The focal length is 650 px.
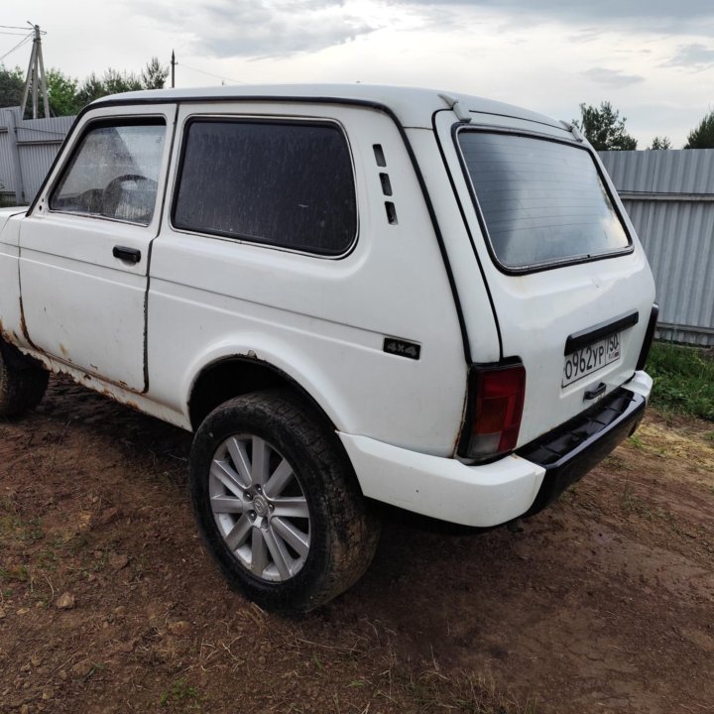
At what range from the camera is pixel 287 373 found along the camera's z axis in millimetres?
2303

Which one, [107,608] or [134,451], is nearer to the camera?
[107,608]

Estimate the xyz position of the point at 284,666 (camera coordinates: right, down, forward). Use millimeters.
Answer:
(-259, 1100, 2299)

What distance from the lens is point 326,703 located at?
2154 millimetres

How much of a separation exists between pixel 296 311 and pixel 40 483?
2.05 meters

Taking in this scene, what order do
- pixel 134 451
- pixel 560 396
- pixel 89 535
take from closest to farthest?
1. pixel 560 396
2. pixel 89 535
3. pixel 134 451

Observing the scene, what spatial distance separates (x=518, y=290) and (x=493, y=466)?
58cm

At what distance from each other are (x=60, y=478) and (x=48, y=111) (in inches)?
1180

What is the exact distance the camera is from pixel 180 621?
249cm

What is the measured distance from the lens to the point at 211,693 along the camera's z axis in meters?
2.17

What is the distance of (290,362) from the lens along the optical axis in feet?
7.51

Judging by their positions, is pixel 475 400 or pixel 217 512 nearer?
pixel 475 400

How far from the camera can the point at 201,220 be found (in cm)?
268

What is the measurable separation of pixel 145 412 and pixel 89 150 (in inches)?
54.3

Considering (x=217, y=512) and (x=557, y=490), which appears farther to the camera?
(x=217, y=512)

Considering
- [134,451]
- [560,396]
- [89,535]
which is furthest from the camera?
[134,451]

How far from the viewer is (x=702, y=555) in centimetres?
313

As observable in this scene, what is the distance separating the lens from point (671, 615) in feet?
8.79

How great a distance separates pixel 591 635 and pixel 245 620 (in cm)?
135

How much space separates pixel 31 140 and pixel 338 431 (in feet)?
58.5

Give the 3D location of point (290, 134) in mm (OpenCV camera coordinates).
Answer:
(-251, -834, 2426)

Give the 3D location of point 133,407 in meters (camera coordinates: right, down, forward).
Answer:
(-1.11, 0.25, 3.22)

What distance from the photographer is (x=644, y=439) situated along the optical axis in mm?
4570
